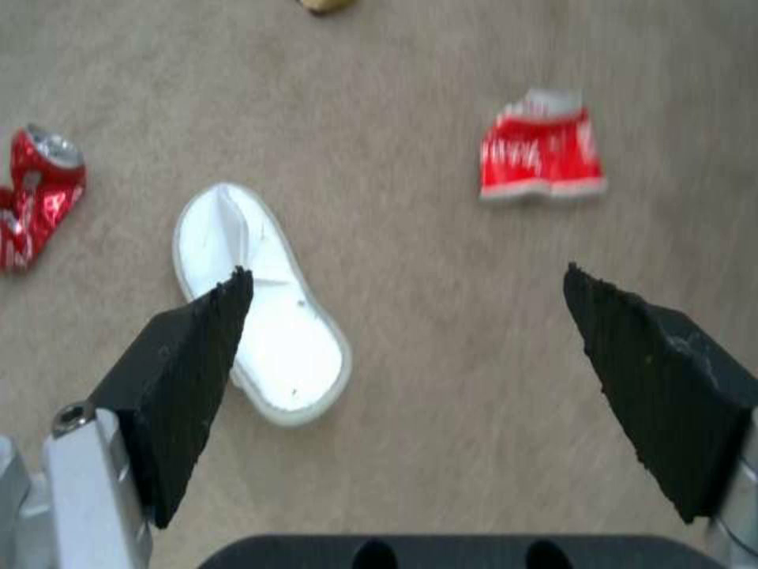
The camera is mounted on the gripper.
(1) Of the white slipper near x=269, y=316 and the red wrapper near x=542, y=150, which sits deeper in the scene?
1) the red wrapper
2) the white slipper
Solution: 1)
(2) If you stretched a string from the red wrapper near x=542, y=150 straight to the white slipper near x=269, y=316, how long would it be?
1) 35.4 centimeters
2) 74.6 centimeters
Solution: 1)
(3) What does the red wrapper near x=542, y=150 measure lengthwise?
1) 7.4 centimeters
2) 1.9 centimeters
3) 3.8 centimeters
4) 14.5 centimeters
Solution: 4)
